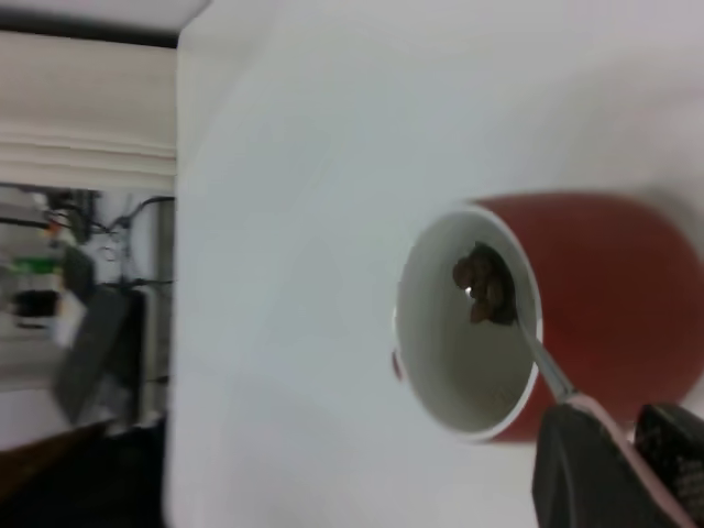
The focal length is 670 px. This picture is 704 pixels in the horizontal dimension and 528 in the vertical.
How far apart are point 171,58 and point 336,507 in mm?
550

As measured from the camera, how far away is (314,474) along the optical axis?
503 millimetres

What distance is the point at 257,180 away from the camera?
0.593 m

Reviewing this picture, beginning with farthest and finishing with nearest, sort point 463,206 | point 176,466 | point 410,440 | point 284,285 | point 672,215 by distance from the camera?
point 176,466 → point 284,285 → point 410,440 → point 672,215 → point 463,206

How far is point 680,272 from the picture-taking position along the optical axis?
0.232 m

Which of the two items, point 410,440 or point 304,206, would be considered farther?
point 304,206

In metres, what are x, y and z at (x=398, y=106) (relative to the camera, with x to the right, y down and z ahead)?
(0.032, -0.099, 0.406)

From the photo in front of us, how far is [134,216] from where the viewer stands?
1.288 metres

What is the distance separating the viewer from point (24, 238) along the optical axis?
2.255 m

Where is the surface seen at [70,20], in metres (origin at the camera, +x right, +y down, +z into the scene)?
(-0.299, -0.272, 0.734)

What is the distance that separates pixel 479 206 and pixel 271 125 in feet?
1.260

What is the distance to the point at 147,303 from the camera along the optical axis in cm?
122.5

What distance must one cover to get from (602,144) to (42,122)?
2.056 feet

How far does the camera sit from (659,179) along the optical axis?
0.851 ft

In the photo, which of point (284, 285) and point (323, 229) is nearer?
point (323, 229)

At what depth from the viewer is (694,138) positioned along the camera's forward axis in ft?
0.810

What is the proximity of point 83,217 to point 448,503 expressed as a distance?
4.778 ft
